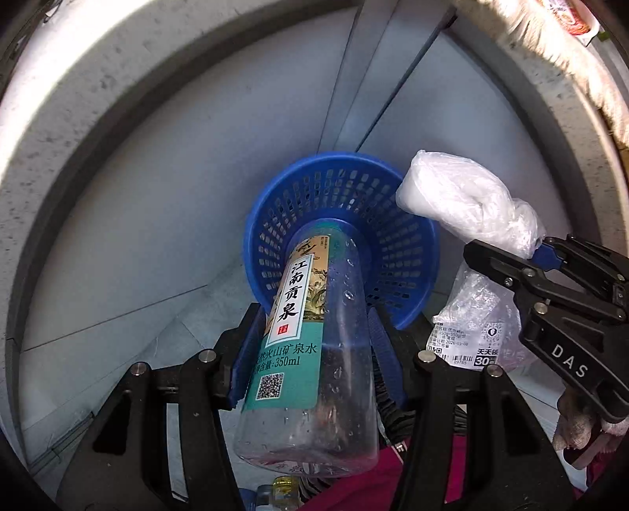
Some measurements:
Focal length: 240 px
[request] Compare the depth of the basket near column 405, row 252 and the floor near column 157, row 236. Which is farther?
[reply] The basket
[request] Work out how far the bottle near column 311, row 334 is from the camera's viewpoint. Measure in cm.
[reply] 8.7 cm
[request] Give the 3D distance separating the floor near column 157, row 236 and the bottle near column 311, row 334. Measure in cm.
[reply] 22.0 cm
[request] what depth is pixel column 444, row 212 at
Measure in cm.
[reply] 12.0 cm
[request] distance from camera to pixel column 403, row 256, in cm?
[reply] 36.0 cm
[request] I'd like to know the distance between the basket near column 405, row 252 and pixel column 319, row 304. Measure in cm.
[reply] 29.0 cm
[request] How far from the camera would you say pixel column 415, row 361 is, in cm?
[reply] 7.0 cm
[request] Compute the depth of pixel column 195, row 110 in camera coordinates. Measure in cm.
[reply] 12.0 cm
